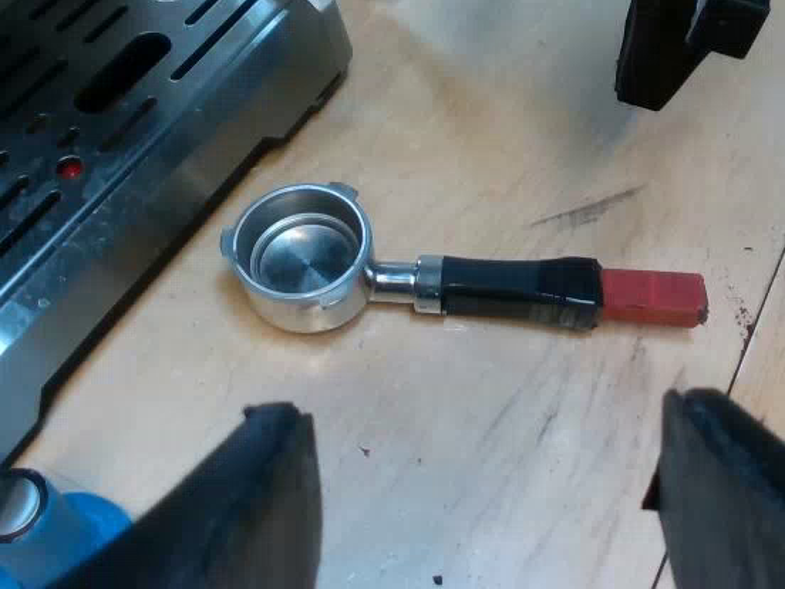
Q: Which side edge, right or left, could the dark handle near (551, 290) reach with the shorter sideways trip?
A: Right.
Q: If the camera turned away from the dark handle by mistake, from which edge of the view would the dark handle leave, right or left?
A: Right.
